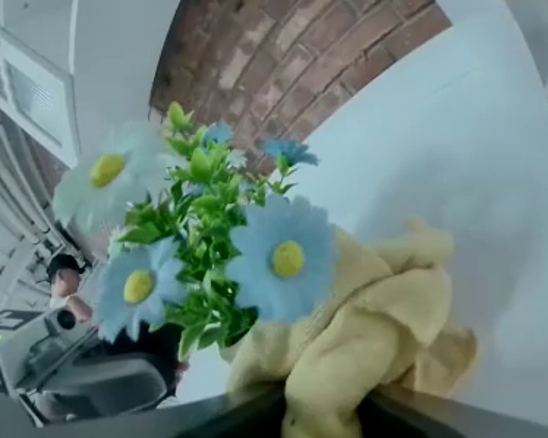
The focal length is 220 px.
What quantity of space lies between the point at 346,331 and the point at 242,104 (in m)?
0.664

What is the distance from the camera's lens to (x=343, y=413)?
67mm

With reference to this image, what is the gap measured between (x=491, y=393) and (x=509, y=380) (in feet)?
0.036

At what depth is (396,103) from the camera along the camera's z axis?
37.1cm

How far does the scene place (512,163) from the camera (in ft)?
0.392

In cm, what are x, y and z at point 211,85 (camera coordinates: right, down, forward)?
(-18.1, -37.7, 61.1)

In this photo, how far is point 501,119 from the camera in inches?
6.02

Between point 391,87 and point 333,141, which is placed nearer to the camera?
point 391,87

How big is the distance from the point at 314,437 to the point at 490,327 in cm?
10.9

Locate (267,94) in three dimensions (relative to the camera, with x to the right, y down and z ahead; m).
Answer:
(-0.025, -0.326, 0.574)

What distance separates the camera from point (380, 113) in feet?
1.315

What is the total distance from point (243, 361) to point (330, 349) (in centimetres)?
4.4

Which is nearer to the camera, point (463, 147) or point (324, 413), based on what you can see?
point (324, 413)

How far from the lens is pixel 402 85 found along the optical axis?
35.9 cm

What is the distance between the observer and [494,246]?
0.099 meters

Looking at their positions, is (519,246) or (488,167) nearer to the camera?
(519,246)

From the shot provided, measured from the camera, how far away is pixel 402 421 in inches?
1.76

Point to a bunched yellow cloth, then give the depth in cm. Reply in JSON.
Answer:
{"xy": [361, 339], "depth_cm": 8.3}

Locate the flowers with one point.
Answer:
[188, 245]
